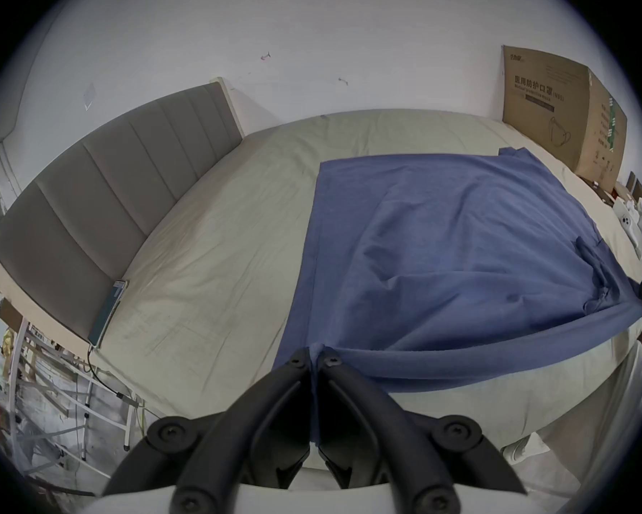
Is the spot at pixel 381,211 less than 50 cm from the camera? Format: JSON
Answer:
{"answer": true}
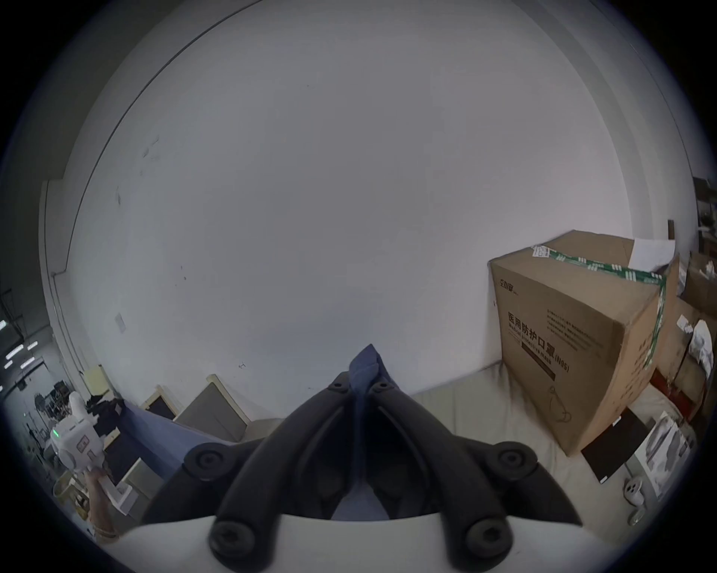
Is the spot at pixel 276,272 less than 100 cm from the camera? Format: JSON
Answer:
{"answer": true}
